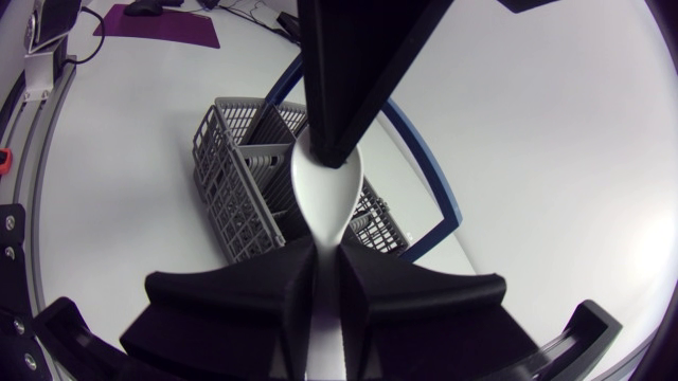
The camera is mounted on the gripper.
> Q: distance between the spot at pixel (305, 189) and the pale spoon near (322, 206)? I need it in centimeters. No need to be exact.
I get 1 centimeter.
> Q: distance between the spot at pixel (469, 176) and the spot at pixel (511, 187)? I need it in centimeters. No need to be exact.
I get 14 centimeters.
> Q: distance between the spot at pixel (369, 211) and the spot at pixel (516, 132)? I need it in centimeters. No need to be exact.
I get 59 centimeters.
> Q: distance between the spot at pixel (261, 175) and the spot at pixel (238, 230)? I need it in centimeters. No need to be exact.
I get 7 centimeters.
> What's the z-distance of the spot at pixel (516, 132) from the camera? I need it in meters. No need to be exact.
The camera is 0.53 meters from the spot at pixel (516, 132).
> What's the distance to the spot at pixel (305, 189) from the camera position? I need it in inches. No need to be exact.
4 inches from the camera.
